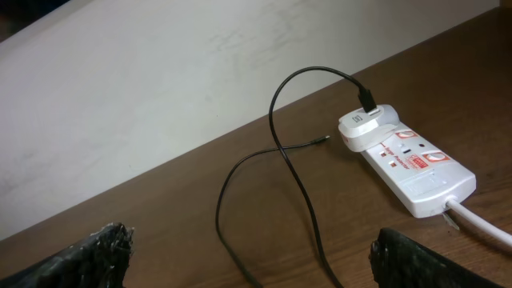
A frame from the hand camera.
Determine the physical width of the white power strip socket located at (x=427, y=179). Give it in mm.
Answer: 69 mm, roughly.
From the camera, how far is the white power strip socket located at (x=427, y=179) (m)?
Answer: Maybe 0.255 m.
